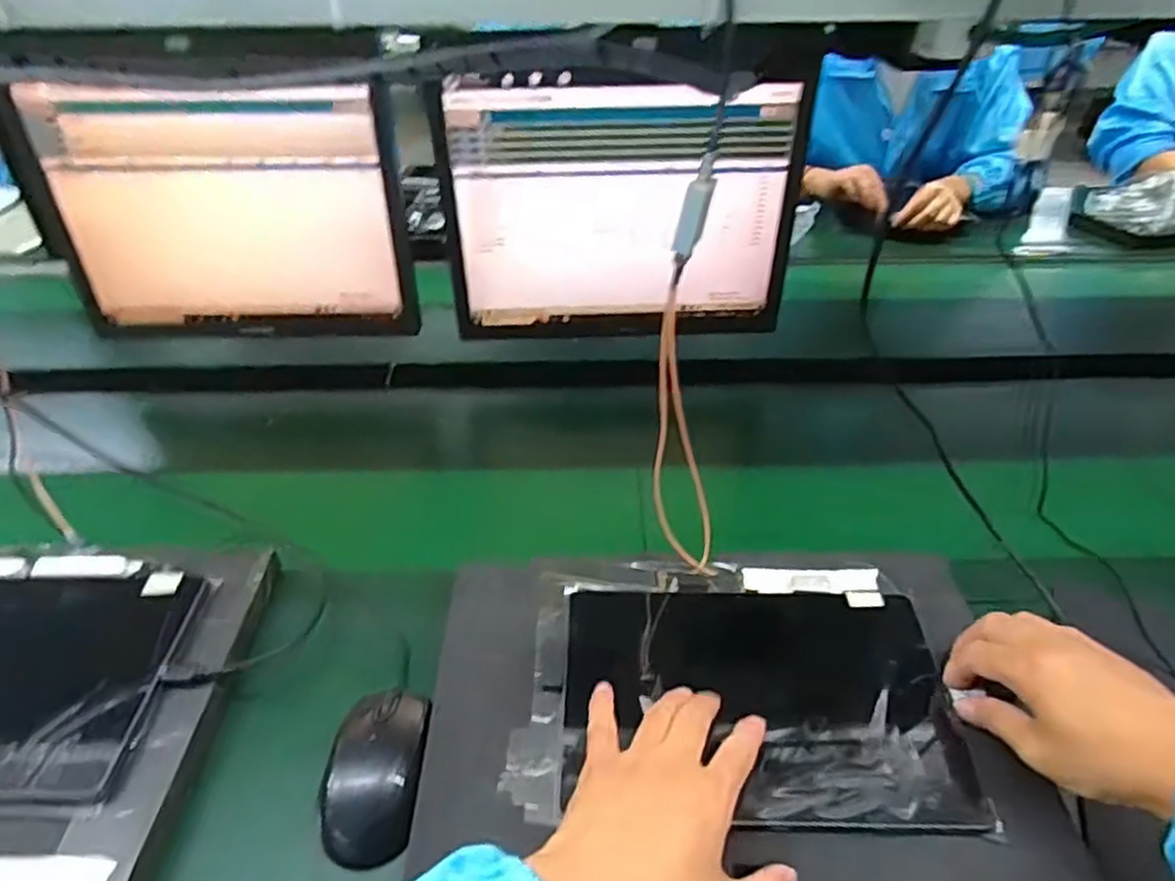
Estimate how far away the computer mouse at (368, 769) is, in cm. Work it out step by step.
Edge pixels: (388, 689), (355, 870)
Actual size: about 11.9 cm
Size in pixels = sqrt((388 - 355)^2 + (870 - 689)^2) = 184 px
Focal length: about 730 px
Distance from the camera = focal length * actual size / size in pixels = 730 * 11.9 / 184 = 47.2 cm
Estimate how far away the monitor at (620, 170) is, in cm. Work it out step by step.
Edge pixels: (435, 158), (805, 158)
Actual size: about 38.9 cm
Size in pixels = 805 - 435 = 370 px
Distance from the camera = focal length * actual size / size in pixels = 730 * 38.9 / 370 = 76.7 cm
